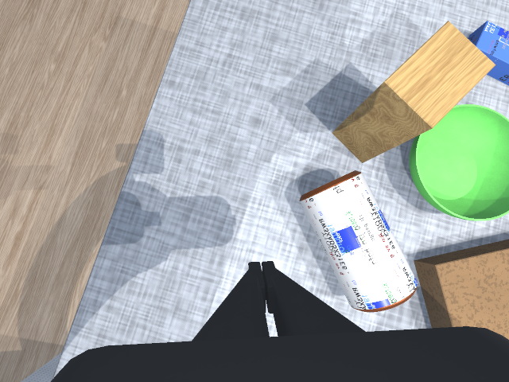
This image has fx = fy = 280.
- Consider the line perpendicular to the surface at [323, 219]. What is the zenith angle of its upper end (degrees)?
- 53 deg
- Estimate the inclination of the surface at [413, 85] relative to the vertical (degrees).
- 90 deg
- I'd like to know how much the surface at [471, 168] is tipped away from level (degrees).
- 0 deg
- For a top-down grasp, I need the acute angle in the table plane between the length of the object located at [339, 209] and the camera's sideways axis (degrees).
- 65 deg
